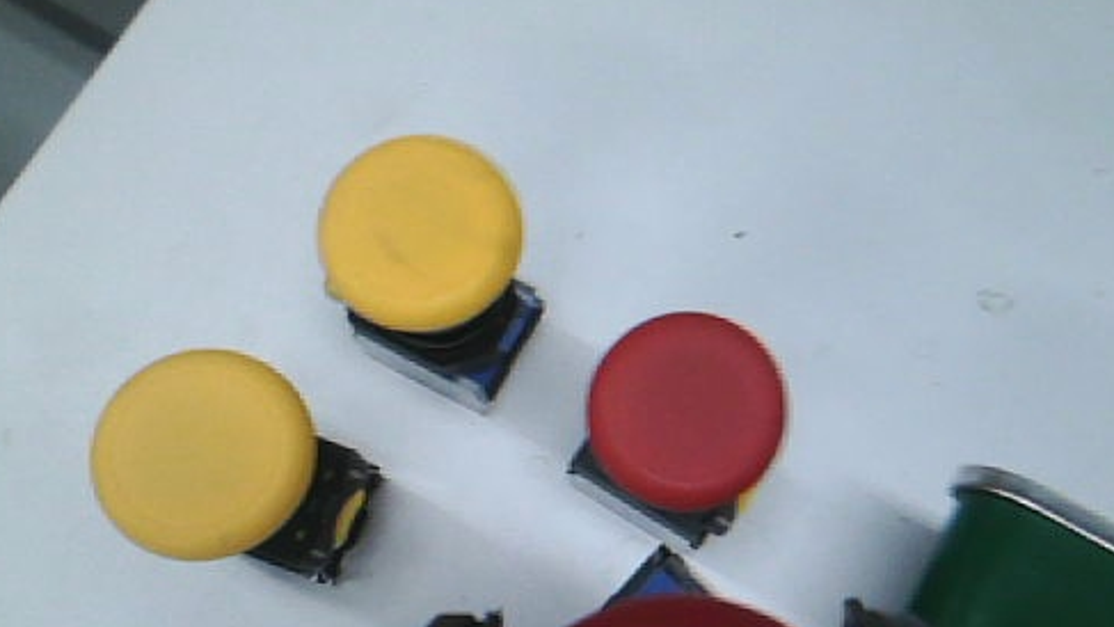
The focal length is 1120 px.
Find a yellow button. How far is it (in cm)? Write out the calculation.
Pixel: (204, 447)
Edge pixels: (92, 454), (316, 454)
Size in the image = 316 - 92 = 224 px
Actual size ≈ 3.8 cm
Depth = focal length × actual size / size in the image = 1120 × 3.8 / 224 = 19.0 cm
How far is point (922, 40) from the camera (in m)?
0.316
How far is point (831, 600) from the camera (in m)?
0.283
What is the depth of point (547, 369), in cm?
28.9
